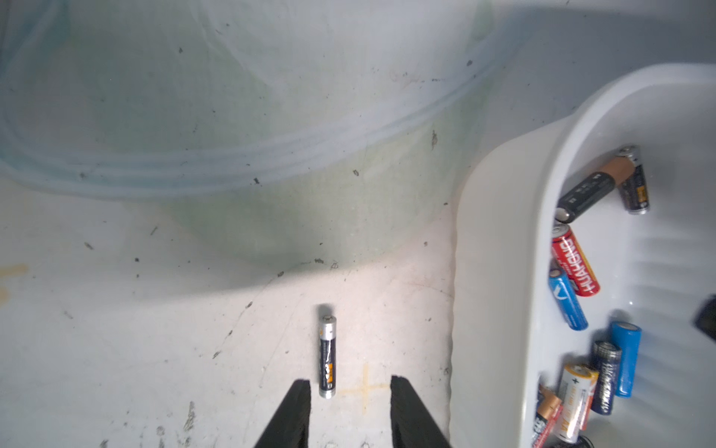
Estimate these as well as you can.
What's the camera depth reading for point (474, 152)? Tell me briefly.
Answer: Somewhere near 14.2 cm.
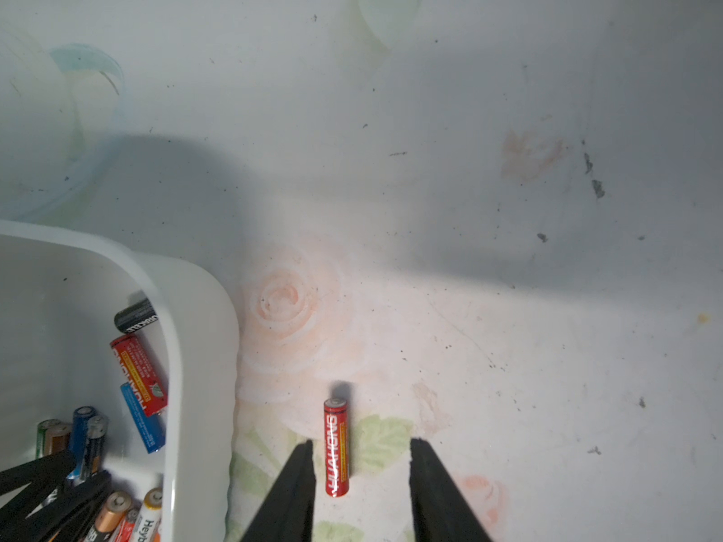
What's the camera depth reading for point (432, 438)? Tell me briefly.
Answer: Somewhere near 17.0 cm.
